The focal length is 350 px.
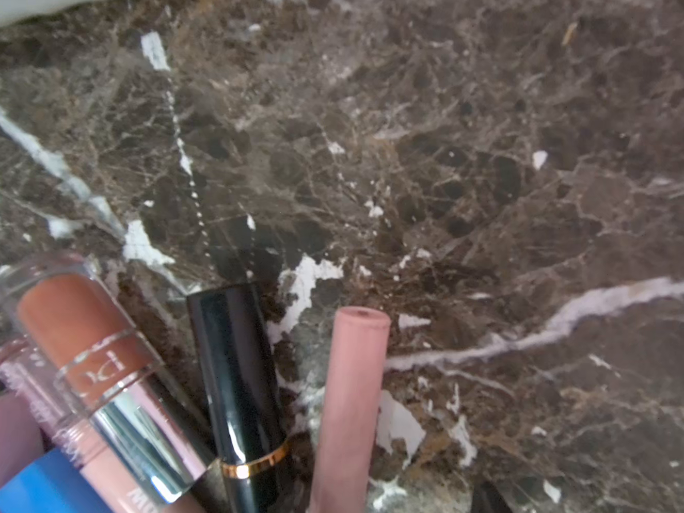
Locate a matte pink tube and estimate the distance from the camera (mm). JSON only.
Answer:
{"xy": [351, 418], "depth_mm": 97}

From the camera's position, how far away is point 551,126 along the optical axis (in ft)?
0.323

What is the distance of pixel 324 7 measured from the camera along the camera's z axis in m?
0.109

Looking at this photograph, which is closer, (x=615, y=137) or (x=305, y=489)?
(x=615, y=137)

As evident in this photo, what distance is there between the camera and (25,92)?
5.01 inches

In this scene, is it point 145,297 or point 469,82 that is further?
point 145,297

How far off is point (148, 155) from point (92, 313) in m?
0.048

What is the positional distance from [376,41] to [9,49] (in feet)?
0.380

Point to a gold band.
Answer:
[255,464]

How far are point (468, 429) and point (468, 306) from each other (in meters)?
0.038

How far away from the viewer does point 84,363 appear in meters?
0.108

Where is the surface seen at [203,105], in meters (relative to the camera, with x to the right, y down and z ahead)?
(-0.042, -0.044, 0.117)

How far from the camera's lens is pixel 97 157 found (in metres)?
0.124

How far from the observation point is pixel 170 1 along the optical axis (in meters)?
0.117

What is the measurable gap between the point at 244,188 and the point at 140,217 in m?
0.036

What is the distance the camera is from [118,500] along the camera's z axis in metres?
0.115

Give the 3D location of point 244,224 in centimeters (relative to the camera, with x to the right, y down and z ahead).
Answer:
(-3.0, -0.9, 11.7)

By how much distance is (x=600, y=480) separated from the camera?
0.100 meters
